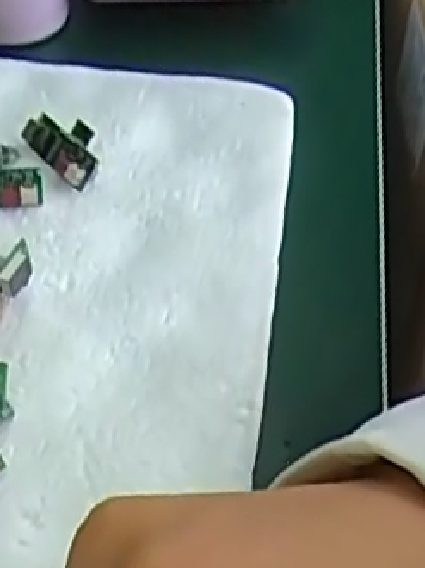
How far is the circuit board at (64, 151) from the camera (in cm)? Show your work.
Edge pixels: (29, 118), (91, 177)
True size ~ 3.3 cm
Size in the image = sqrt((91 - 29)**2 + (177 - 118)**2) = 86 px
Focal length ~ 960 px
Depth = focal length * true size / size in the image = 960 * 3.3 / 86 = 36.8 cm
